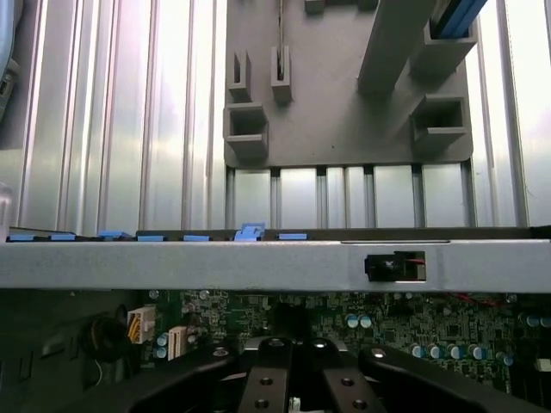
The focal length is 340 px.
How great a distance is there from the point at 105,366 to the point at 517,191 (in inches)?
13.39

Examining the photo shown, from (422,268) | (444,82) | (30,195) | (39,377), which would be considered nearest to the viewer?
(422,268)

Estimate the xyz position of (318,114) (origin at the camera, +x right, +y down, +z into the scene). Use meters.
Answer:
(0.037, -0.083, 0.293)

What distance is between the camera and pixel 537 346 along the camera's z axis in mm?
237

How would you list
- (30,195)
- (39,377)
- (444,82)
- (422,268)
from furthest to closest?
(30,195)
(444,82)
(39,377)
(422,268)

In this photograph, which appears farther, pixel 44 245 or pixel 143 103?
pixel 143 103

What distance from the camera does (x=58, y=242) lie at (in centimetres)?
12.6

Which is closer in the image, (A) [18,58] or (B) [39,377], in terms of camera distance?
(B) [39,377]

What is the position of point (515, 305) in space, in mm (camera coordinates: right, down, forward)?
(174, 69, 243)

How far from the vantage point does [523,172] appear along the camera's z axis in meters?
0.275

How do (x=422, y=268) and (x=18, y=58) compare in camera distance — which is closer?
(x=422, y=268)

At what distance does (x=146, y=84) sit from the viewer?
31.9cm

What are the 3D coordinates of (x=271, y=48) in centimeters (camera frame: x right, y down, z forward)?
(-0.3, -14.6, 30.5)

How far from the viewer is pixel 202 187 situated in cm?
30.0

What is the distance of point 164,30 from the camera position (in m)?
0.325

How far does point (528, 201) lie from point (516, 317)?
0.094m

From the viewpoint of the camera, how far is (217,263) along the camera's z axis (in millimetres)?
118

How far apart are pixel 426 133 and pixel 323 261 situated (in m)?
0.180

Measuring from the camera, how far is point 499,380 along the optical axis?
0.237 meters

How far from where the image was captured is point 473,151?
0.911ft

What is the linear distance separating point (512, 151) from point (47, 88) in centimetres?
42.9

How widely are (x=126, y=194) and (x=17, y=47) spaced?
0.191 m

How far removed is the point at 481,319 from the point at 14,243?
28.3 cm
